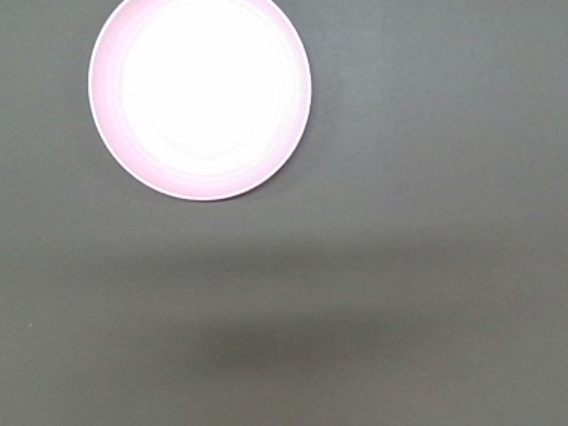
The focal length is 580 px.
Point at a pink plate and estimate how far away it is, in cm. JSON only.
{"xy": [199, 78], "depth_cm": 52.7}
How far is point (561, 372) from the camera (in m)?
0.582
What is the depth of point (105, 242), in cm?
55.7
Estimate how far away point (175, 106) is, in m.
0.531
